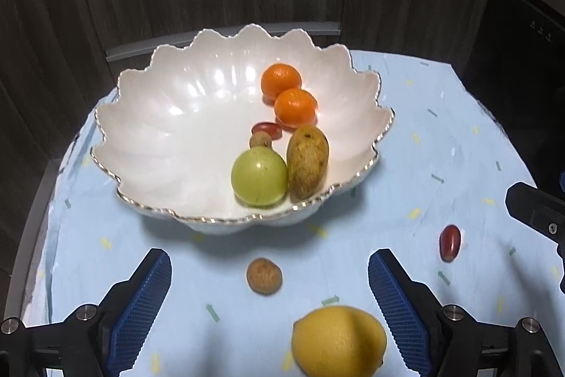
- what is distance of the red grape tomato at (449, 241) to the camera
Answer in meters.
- Around 0.219m.
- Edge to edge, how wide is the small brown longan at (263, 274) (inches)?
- Approximately 1.1in.
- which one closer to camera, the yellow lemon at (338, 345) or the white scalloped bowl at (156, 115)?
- The yellow lemon, it seems.
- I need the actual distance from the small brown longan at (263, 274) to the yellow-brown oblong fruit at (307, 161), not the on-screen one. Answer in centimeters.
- Roughly 9.1cm.
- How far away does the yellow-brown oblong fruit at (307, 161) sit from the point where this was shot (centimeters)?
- That's 22.6cm.
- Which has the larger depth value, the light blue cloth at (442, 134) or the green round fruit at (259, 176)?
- Farther: the light blue cloth
